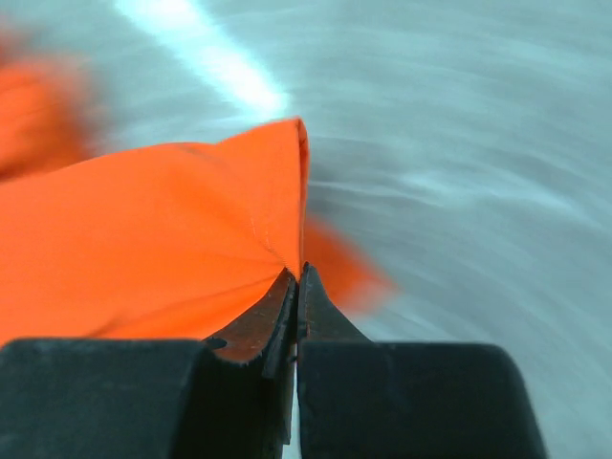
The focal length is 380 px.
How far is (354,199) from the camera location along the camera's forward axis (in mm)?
272

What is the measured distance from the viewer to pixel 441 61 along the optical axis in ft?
0.85

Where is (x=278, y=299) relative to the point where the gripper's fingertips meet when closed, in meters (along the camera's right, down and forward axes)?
(-0.004, 0.002, -0.044)

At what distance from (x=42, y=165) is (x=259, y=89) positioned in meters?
0.16

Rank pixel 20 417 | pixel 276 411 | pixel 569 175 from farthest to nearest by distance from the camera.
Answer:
1. pixel 569 175
2. pixel 276 411
3. pixel 20 417

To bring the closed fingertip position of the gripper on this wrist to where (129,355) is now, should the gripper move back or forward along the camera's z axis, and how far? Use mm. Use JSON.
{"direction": "back", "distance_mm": 116}

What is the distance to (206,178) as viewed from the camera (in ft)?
0.72

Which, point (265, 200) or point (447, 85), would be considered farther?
point (447, 85)

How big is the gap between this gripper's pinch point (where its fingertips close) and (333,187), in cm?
13.1

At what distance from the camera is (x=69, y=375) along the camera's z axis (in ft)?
0.10

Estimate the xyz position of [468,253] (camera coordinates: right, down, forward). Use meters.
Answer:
(0.116, 0.020, 0.280)

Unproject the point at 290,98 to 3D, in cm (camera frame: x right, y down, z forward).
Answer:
(-1.6, -9.0, 26.1)

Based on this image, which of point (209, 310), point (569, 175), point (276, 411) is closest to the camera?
point (276, 411)

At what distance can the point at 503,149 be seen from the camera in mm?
270

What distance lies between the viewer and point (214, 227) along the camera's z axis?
0.23 meters

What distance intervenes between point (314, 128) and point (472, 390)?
0.812 ft

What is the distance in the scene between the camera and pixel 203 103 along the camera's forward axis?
259 mm

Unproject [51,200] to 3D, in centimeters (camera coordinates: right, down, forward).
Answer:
(-17.7, -1.8, 25.1)

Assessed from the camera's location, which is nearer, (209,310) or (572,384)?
(209,310)

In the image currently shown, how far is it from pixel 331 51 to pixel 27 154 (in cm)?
22.2

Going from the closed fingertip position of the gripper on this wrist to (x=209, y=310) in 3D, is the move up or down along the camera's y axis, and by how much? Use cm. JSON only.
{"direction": "down", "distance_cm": 3.3}

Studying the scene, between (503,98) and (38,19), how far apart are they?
0.32 metres

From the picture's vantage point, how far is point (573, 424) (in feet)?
1.00

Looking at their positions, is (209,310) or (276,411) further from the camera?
(209,310)

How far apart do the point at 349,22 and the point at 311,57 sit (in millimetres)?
35

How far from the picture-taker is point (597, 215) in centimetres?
28.0

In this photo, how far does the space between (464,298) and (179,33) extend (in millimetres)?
279
